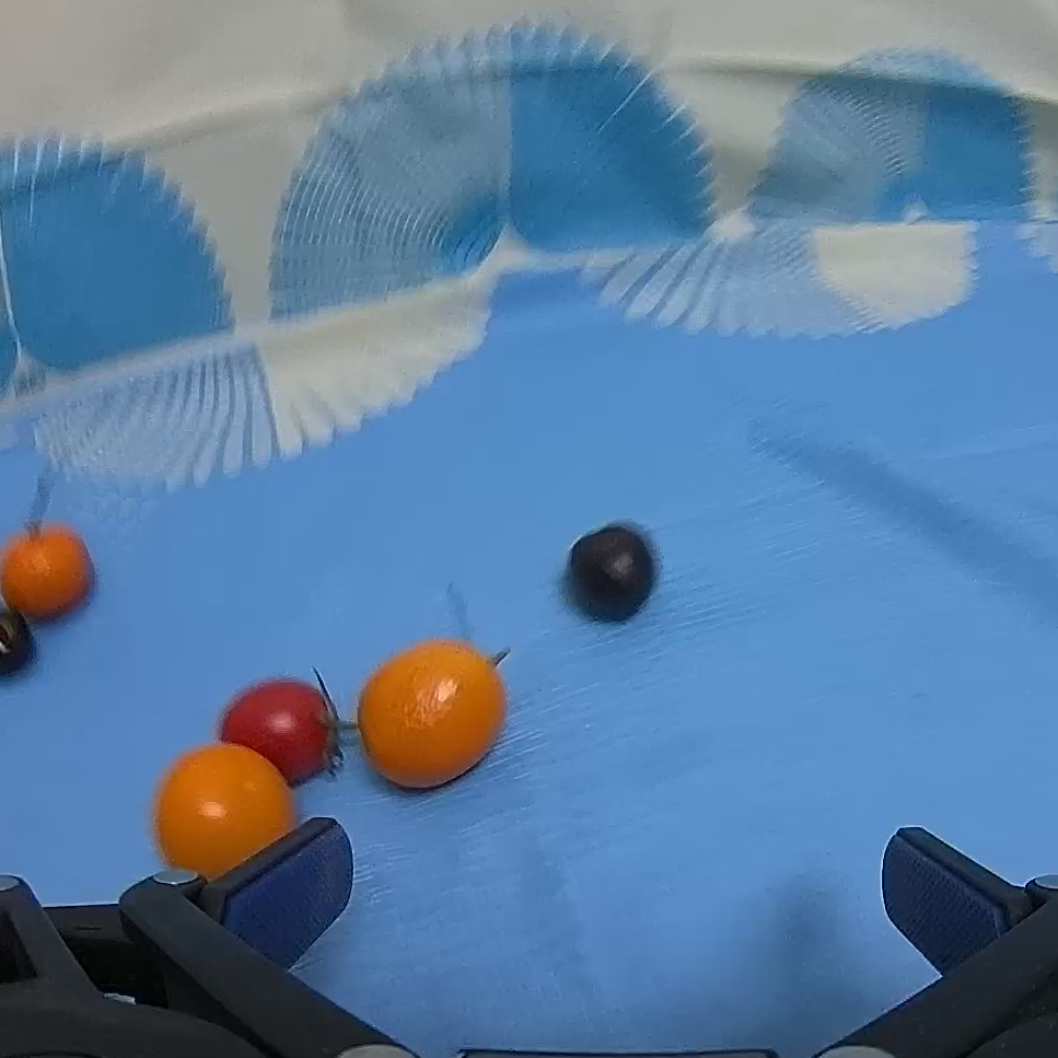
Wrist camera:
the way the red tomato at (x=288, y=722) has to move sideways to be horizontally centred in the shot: right.
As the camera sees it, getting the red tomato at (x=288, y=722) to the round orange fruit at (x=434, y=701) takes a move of 4 cm right, 1 cm up and 1 cm back.
